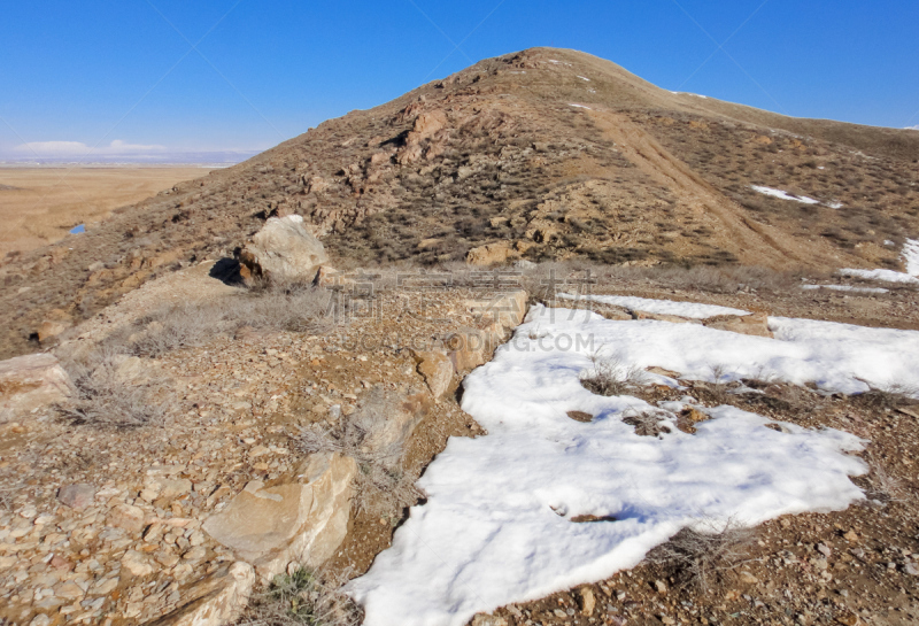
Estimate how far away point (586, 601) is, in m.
2.39
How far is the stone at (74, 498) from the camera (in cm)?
244.3
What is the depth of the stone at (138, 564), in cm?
216.6
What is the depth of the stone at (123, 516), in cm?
238.7
